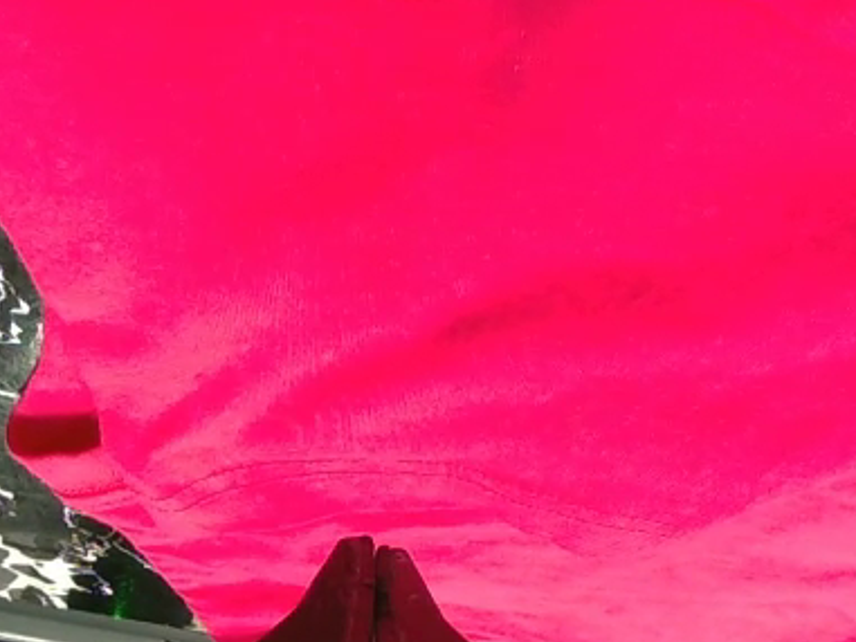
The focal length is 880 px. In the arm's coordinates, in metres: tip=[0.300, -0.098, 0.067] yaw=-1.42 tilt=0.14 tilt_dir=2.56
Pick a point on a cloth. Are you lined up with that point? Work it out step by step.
Cloth: pixel (623, 261)
Spot straight below the gripper: (404, 355)
Offset right in the picture ≈ 0.037 m
Offset up in the picture ≈ 0.027 m
Picture right, in the arm's axes = (cos(yaw), sin(yaw)) = (cos(-1.42), sin(-1.42)) = (0.150, -0.989)
Picture up, in the arm's axes = (-sin(yaw), cos(yaw)) = (0.989, 0.150)
Move = offset right * picture right + offset up * picture up = 0.037 * (0.150, -0.989) + 0.027 * (0.989, 0.150) = (0.032, -0.033) m
Target = tip + move = (0.300, -0.098) + (0.032, -0.033) = (0.332, -0.131) m
Length of the move = sqrt(0.032^2 + (-0.033)^2) = 0.046 m
Lined up (within 0.02 m)? 0.046 >= 0.02, so no
